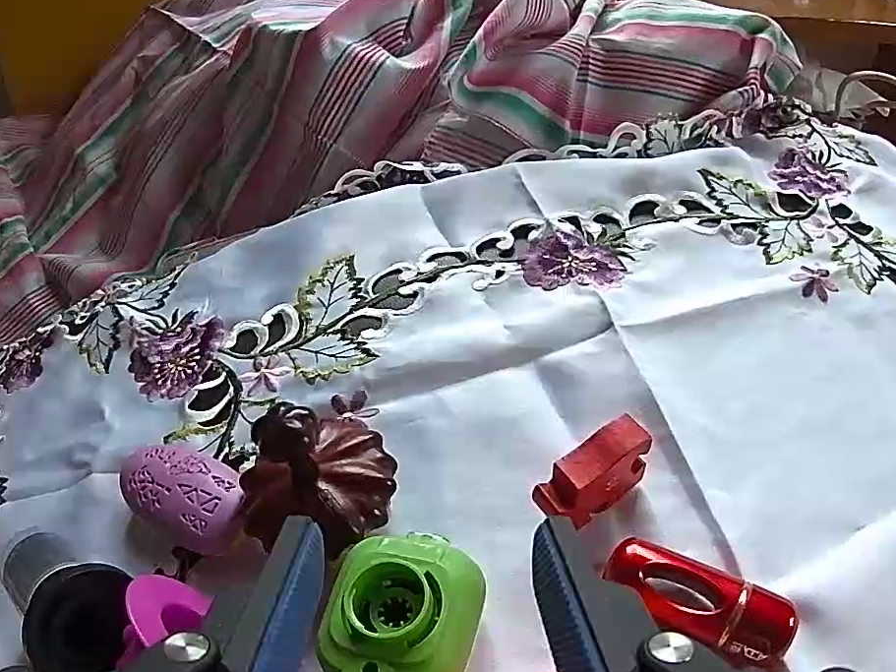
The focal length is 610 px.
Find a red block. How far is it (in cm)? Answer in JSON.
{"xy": [593, 470], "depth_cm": 21.5}
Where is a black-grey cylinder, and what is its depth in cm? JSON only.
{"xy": [65, 601], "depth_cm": 18.9}
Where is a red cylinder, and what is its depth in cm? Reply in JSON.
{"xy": [706, 601], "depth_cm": 17.9}
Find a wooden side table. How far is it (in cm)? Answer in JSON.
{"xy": [833, 6], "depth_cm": 64.0}
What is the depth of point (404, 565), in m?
0.190
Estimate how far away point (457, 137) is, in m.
0.433
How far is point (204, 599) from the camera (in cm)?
21.7
